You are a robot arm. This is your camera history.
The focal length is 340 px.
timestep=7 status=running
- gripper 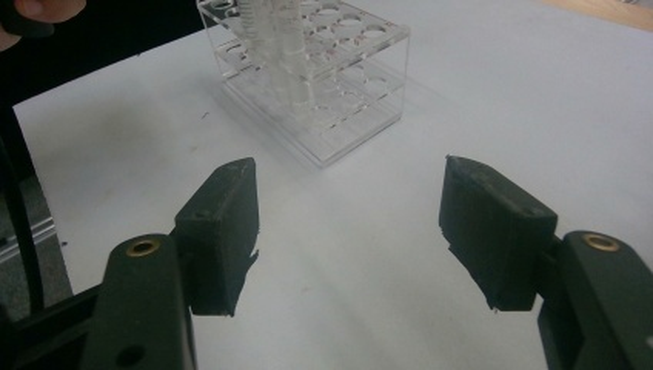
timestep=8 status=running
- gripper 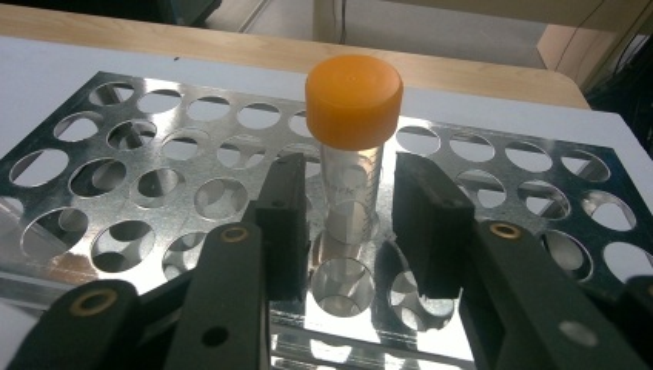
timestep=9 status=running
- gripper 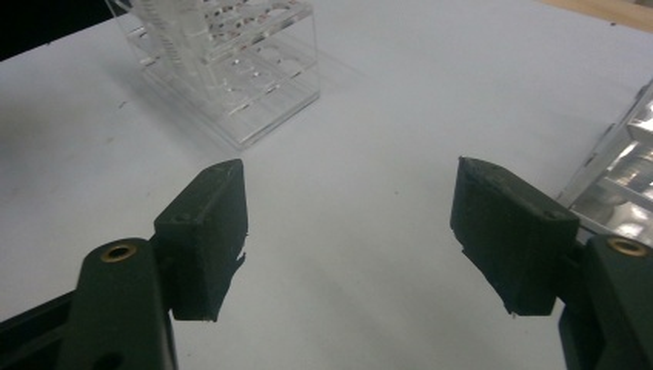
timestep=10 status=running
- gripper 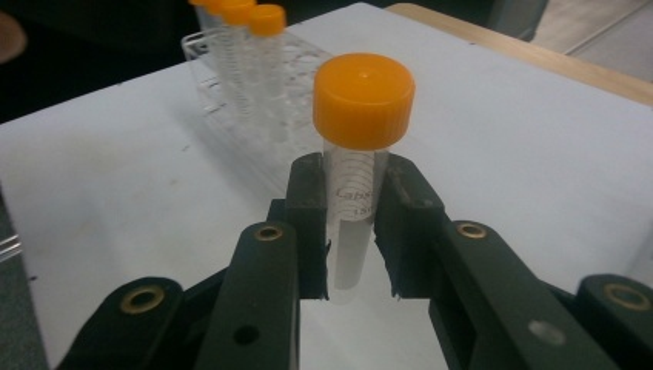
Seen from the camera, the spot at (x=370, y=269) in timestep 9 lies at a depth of 18cm.
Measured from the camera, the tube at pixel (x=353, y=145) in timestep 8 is 7cm away.
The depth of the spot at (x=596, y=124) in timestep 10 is 30cm.
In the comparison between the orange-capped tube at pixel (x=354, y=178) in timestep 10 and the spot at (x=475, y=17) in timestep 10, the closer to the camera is the orange-capped tube at pixel (x=354, y=178) in timestep 10.
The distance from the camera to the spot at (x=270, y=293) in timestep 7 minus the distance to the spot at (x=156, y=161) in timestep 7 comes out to -7cm.
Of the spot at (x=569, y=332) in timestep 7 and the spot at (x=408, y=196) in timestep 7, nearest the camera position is the spot at (x=569, y=332) in timestep 7.
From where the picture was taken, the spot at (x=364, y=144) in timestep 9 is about 23cm away.
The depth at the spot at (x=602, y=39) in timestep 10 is 192cm.
